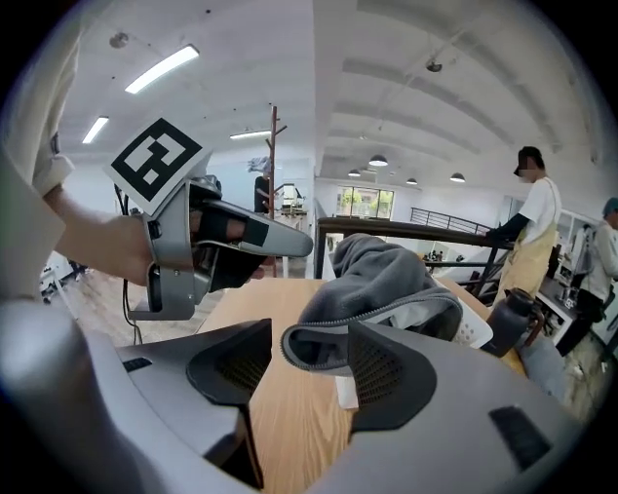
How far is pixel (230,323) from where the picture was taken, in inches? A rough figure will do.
16
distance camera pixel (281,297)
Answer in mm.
543
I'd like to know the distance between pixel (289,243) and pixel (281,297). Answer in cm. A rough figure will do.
48
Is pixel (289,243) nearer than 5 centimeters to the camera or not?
No.
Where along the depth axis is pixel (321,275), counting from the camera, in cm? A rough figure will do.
83
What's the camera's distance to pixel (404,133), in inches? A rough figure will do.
127
